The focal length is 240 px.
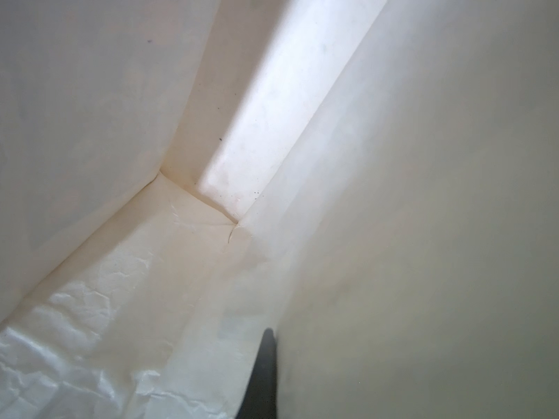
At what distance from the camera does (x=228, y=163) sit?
241 mm

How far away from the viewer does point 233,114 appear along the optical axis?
210 millimetres

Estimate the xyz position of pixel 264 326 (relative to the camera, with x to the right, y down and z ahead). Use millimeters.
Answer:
(-11, 79, 172)

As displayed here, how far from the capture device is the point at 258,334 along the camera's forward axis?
17.8 centimetres

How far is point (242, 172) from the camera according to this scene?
24.3cm

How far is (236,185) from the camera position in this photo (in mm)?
254

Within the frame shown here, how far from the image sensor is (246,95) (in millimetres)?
198

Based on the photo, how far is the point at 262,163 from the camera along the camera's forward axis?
0.234 m

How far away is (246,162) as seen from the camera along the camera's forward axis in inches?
9.27

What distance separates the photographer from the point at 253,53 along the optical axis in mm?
179
